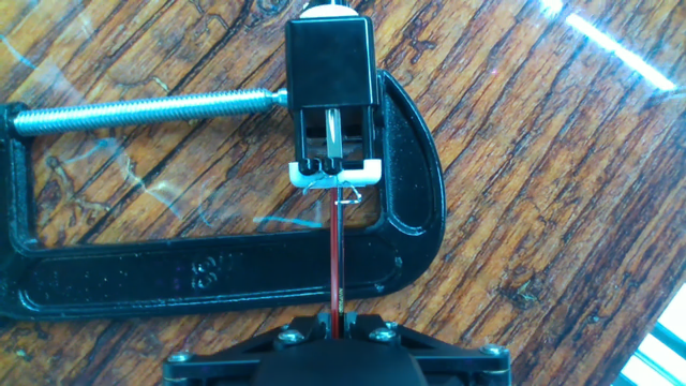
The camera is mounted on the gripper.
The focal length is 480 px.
Distance of the surface at (14, 99) from the lens?
A. 186 millimetres
B. 318 millimetres
C. 64 millimetres
D. 109 millimetres
B.
Taking 580 millimetres as the threshold, is the surface at (649, 235) beyond it from the camera?
A. No
B. Yes
A.
Length of the straight line joining the surface at (14, 99) and the surface at (634, 28)?
A. 194 millimetres
B. 407 millimetres
B.
What's the camera's distance to the surface at (163, 98)?
A. 304 millimetres
B. 175 millimetres
A.
Estimate the camera's range to the surface at (79, 299).
A. 182 millimetres
B. 297 millimetres
C. 484 millimetres
B.
what depth is the surface at (496, 191) at
A. 492 millimetres
B. 1234 millimetres
C. 310 millimetres
D. 779 millimetres
C.
